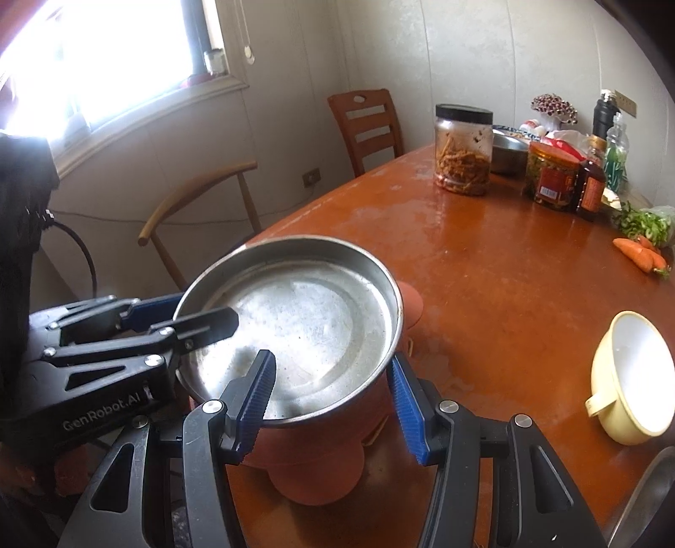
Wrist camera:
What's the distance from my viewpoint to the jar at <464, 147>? 30.2 cm
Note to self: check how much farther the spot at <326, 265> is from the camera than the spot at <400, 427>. 4.5 cm
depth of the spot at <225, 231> 94.1 cm
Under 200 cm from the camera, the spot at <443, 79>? Yes
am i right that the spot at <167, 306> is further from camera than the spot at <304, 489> Yes
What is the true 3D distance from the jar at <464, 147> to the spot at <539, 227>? 15.7 cm
